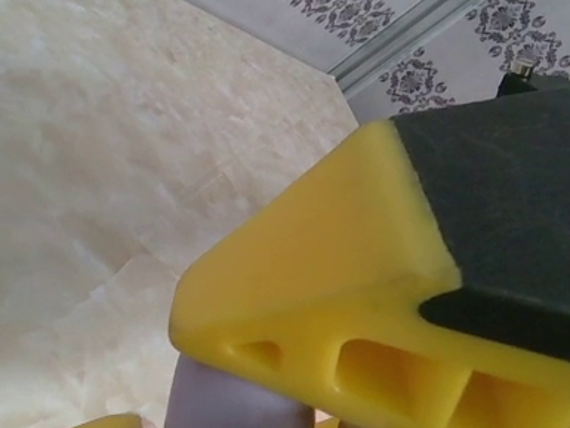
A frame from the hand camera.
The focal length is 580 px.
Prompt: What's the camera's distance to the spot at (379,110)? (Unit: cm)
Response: about 82.9 cm

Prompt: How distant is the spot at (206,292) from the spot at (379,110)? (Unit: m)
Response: about 0.782 m

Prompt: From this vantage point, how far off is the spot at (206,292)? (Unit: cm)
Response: about 7.5 cm

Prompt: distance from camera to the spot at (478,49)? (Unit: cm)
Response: about 76.4 cm

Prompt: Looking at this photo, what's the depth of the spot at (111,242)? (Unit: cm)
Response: about 29.0 cm

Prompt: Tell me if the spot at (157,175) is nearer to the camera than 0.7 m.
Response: yes

